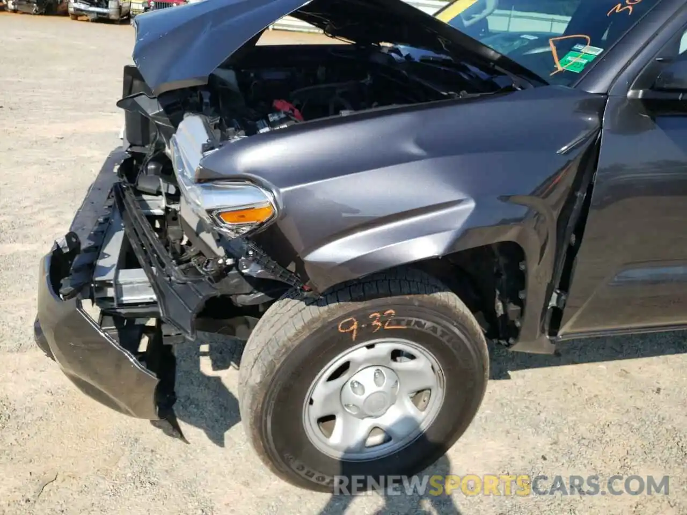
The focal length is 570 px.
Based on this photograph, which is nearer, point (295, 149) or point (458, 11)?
point (295, 149)

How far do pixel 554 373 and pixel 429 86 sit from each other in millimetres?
1688

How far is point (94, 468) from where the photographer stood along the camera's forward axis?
2361 millimetres

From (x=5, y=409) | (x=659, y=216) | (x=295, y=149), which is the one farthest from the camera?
(x=5, y=409)

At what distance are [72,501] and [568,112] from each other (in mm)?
2379

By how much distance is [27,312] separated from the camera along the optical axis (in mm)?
3275

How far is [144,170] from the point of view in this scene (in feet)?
9.66

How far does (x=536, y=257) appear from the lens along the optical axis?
2.11 m

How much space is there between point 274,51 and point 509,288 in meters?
2.06

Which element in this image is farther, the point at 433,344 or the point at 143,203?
the point at 143,203

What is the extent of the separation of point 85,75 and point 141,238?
8.54 metres

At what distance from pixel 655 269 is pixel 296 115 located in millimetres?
1733

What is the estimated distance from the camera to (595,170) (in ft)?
6.77

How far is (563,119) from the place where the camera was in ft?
6.66

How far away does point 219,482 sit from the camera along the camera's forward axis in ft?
7.69

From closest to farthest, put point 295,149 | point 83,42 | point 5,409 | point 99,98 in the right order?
point 295,149 < point 5,409 < point 99,98 < point 83,42

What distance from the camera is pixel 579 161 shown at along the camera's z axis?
2047 millimetres

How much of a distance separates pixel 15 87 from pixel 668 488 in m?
9.29

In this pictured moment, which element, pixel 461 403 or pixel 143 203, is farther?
pixel 143 203

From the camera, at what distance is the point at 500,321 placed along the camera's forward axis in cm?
241

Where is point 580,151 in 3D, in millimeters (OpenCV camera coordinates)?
(852, -382, 2037)

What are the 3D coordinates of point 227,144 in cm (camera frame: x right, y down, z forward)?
(-38, -38, 189)

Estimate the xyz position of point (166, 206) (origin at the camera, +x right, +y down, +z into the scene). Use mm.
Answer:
(-908, -262, 2906)
